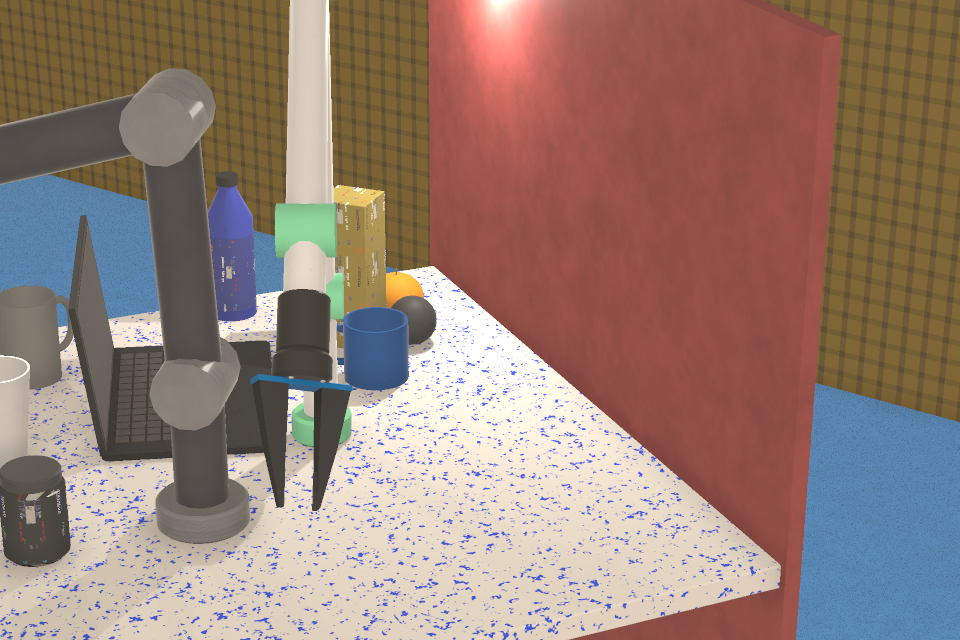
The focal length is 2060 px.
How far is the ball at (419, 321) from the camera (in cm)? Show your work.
Actual size ≈ 6.3 cm
Edge pixels: (407, 296), (427, 338)
Size in the image = √((427 − 407)² + (338 − 296)²) = 47 px
Distance from the camera = focal length × actual size ÷ size in the image = 2060 × 6.3 ÷ 47 = 276.1 cm
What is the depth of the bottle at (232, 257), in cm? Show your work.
Actual size ≈ 21.1 cm
Edge pixels: (227, 171), (236, 320)
Size in the image = √((236 − 227)² + (320 − 171)²) = 149 px
Distance from the camera = focal length × actual size ÷ size in the image = 2060 × 21.1 ÷ 149 = 291.7 cm
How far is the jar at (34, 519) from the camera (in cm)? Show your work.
Actual size ≈ 11.9 cm
Edge pixels: (29, 456), (38, 566)
Size in the image = √((38 − 29)² + (566 − 456)²) = 110 px
Distance from the camera = focal length × actual size ÷ size in the image = 2060 × 11.9 ÷ 110 = 222.9 cm
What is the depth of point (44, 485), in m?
2.206
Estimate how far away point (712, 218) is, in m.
2.266
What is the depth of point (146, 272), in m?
5.416
